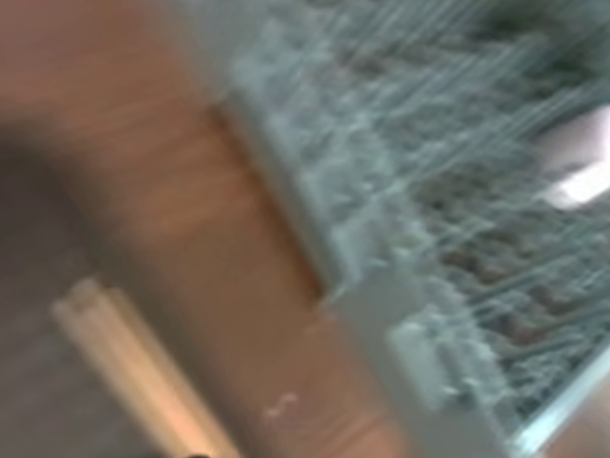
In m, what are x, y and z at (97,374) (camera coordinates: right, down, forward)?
(-0.106, 0.077, 0.360)

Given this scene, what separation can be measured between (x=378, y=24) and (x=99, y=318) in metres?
0.32

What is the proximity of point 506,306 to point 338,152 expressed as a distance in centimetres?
20.1

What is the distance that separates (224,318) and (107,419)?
0.09 meters

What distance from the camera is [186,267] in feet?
1.32

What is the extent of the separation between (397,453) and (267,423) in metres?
0.10

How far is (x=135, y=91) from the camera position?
431 millimetres

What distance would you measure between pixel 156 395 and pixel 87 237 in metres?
0.10

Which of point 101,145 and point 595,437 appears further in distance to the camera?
point 595,437

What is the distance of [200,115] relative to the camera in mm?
445

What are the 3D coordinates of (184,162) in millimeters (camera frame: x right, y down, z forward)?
(-73, -41, 428)

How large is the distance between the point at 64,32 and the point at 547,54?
0.44 m

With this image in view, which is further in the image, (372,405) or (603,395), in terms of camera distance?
(603,395)

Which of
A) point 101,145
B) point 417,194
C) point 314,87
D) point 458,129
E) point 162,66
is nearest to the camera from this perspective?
point 314,87

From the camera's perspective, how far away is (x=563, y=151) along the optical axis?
20.72 inches

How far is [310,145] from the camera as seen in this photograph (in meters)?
0.40

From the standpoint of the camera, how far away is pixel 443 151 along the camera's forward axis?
1.686 feet

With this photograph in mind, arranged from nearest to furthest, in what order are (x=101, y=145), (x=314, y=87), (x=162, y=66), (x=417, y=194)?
(x=314, y=87) < (x=101, y=145) < (x=162, y=66) < (x=417, y=194)

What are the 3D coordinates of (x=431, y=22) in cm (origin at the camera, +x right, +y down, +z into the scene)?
(11.1, -18.0, 55.8)

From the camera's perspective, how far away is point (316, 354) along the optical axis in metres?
0.42

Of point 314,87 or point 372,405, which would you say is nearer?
point 314,87

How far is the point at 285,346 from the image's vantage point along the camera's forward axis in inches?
16.25

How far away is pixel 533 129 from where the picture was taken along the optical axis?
0.57 metres
